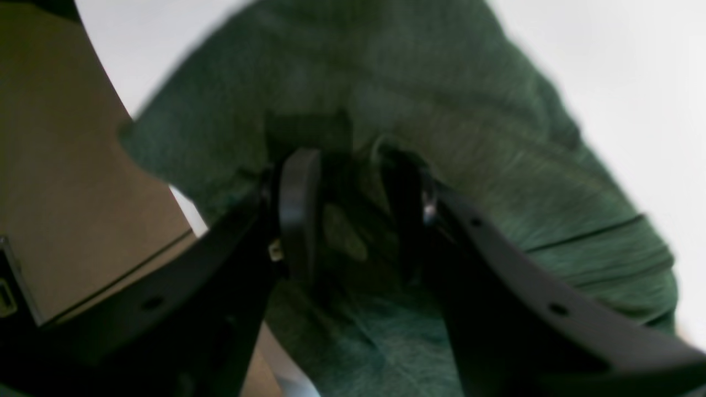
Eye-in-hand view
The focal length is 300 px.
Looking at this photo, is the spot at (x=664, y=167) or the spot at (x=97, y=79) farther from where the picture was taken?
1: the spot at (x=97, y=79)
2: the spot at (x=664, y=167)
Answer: 1
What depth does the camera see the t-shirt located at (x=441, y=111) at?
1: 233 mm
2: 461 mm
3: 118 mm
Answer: 3
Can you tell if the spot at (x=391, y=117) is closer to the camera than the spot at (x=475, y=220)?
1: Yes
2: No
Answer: 2
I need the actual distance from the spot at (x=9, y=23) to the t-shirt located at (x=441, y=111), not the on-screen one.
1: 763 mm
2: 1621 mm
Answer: 2
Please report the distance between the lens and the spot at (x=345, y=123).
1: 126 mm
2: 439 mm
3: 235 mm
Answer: 1
